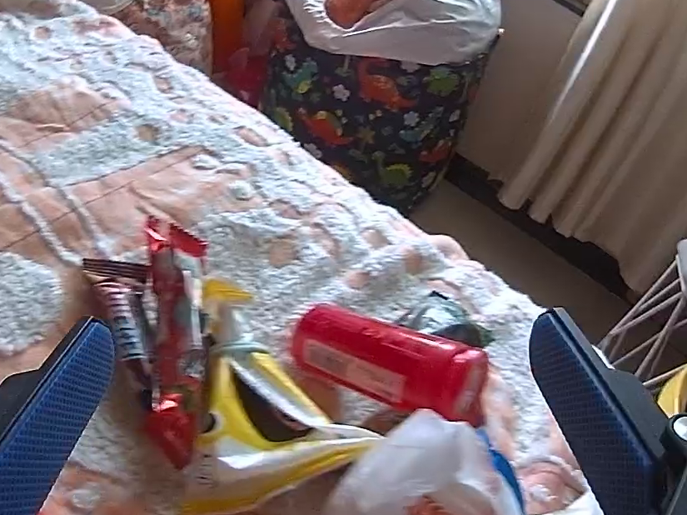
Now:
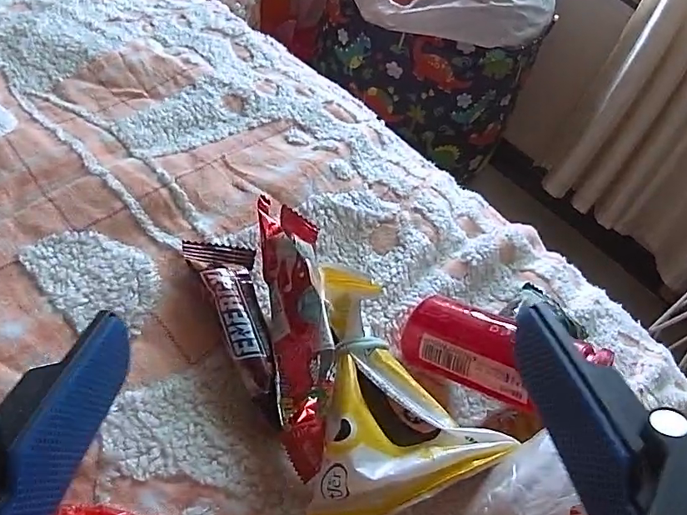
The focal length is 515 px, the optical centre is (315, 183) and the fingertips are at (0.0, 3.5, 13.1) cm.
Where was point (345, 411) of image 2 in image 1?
[213, 406]
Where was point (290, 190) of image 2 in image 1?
[187, 210]
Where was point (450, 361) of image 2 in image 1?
[331, 364]
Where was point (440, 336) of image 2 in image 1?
[324, 341]
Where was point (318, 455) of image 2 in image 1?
[188, 446]
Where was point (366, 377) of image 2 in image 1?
[240, 377]
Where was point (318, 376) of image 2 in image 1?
[183, 373]
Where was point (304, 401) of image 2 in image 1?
[169, 395]
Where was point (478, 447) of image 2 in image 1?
[340, 443]
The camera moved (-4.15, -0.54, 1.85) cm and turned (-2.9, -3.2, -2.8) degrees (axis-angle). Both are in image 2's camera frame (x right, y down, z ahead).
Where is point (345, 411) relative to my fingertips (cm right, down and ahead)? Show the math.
Same point in image 1: (213, 406)
Lens distortion: too large to triangulate
Estimated depth: about 16.3 cm
Right of the camera: about 1.0 cm
Down from the camera: about 7.8 cm
Offset = (right, down, depth) - fingertips = (1.0, 7.8, 16.3) - (0.0, 3.5, 13.1) = (1.0, 4.3, 3.2) cm
Would the fingertips close on that exact spot? no
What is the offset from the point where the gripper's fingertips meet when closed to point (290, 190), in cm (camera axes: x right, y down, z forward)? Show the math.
Same point in image 1: (187, 210)
Lens distortion: small
With the camera's turn undone = (187, 210) rotated by (2.9, 3.2, 2.8) degrees = (217, 178)
Shift in x = 217 - 290 = -73 px
Pixels from centre = 217 - 315 = -98 px
Depth = (focal length * move right - pixels from centre * move ahead) / shift = (515 * (-4.15) - (-98) * 1.85) / (-73) = (-2137.25 - (-181.3)) / (-73) = -1955.95 / (-73) = 26.8 cm
Right of the camera = (x - centre x) * depth / focal length = (290 - 315) * 26.8 / 515 = -1.3 cm
Down from the camera = (y - centre y) * depth / focal length = (190 - 183) * 26.8 / 515 = 0.4 cm
Offset = (right, down, depth) - fingertips = (-1.3, 0.4, 26.8) - (0.0, 3.5, 13.1) = (-1.3, -3.1, 13.7) cm
Would the fingertips close on that exact spot? no
